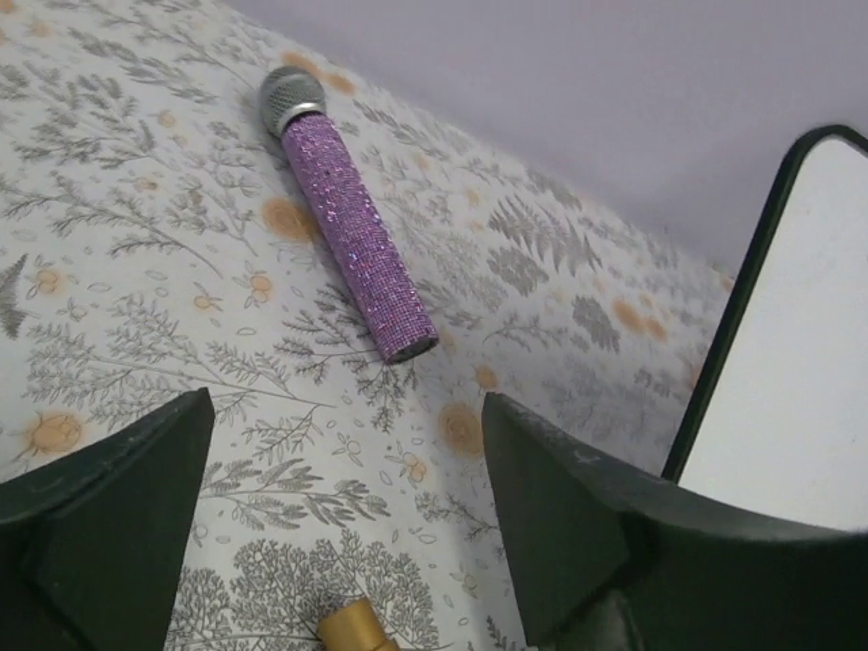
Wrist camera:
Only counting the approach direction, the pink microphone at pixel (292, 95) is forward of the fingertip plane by 313 mm.
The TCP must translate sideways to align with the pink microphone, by 41 mm left.
